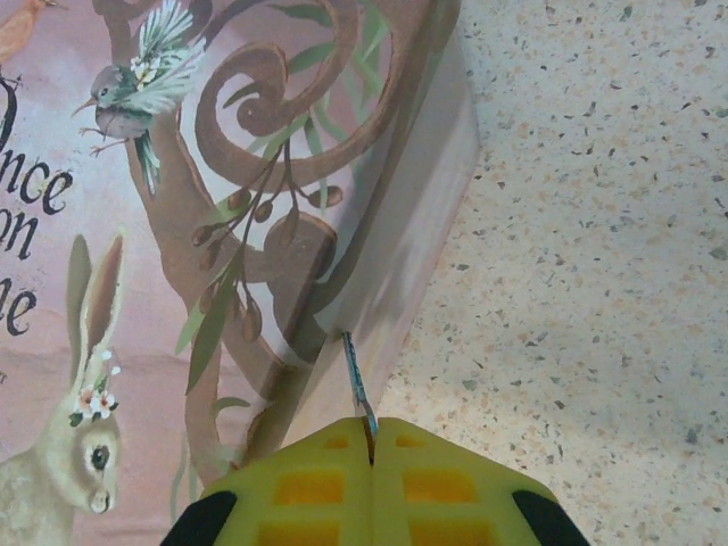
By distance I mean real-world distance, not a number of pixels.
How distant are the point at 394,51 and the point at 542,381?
10.6cm

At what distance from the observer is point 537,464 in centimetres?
13.6

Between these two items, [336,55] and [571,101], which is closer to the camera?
[336,55]

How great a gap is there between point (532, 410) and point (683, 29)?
0.429 feet

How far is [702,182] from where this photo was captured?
0.133 m

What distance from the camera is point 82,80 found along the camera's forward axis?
0.324ft

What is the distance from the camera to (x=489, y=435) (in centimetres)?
14.2

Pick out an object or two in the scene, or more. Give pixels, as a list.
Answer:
- key (356, 381)

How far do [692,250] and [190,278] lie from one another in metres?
0.138

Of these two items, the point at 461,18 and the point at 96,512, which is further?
the point at 461,18

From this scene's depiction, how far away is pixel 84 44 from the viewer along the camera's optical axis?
10.0cm

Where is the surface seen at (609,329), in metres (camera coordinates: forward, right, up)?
(0.135, 0.074, -0.016)

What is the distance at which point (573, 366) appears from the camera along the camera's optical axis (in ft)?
0.448

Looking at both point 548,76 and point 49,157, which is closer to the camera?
point 49,157

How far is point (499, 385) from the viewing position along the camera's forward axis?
0.469 feet

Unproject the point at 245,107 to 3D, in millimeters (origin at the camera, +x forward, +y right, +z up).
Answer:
(86, -23, 33)

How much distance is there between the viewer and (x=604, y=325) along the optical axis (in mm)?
136

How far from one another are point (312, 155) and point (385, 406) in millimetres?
101
